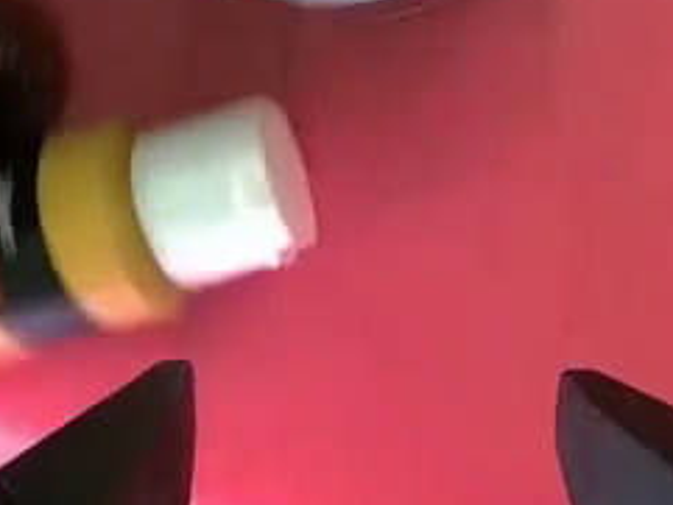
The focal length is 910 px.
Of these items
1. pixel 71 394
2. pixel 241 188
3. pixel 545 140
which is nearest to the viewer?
pixel 241 188

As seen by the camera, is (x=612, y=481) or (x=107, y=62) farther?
(x=107, y=62)

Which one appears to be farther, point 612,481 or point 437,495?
point 437,495

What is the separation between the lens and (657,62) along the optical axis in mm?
150

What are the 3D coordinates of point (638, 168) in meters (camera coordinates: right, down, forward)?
(0.050, -0.014, 0.154)

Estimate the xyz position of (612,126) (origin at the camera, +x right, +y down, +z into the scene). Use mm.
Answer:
(46, -21, 153)

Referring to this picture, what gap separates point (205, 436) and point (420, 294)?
51mm

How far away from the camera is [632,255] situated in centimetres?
15.7

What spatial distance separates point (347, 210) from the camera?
6.39 inches

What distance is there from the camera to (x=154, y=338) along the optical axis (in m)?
0.17

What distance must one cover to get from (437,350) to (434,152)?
36 millimetres

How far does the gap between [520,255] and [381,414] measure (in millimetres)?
39

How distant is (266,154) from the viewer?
0.13 meters

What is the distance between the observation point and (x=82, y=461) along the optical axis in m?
0.08

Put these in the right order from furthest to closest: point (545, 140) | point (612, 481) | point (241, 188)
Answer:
point (545, 140) > point (241, 188) > point (612, 481)

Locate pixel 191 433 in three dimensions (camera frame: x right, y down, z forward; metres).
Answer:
(-0.017, 0.021, 0.102)

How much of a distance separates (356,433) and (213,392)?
0.093ft

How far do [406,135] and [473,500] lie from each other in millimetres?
69

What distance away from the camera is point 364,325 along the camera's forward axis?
0.17m

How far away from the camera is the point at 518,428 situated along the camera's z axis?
166mm

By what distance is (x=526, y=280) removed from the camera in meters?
0.16

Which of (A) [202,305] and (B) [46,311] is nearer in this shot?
(B) [46,311]

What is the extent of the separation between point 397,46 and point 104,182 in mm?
56
